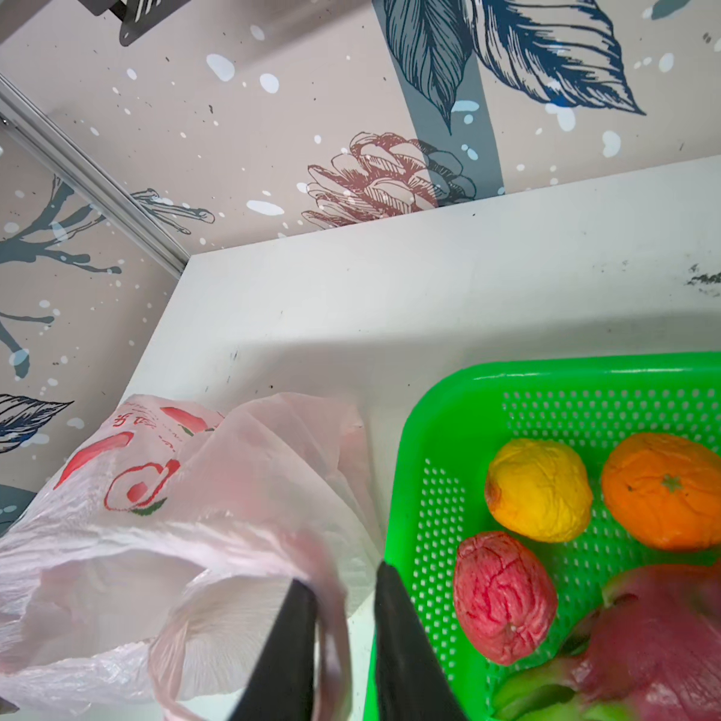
The side-to-side move that centers the gripper on the smooth yellow citrus near (537, 491) is 5.1 inches right.
In gripper coordinates, the offset from the fingertips to the dragon fruit near (702, 644) is 6.6 inches right, 4.4 inches down and 1.9 inches forward.
The smooth yellow citrus near (537, 491) lies ahead of the gripper tips, along the gripper axis, by 5.5 inches.
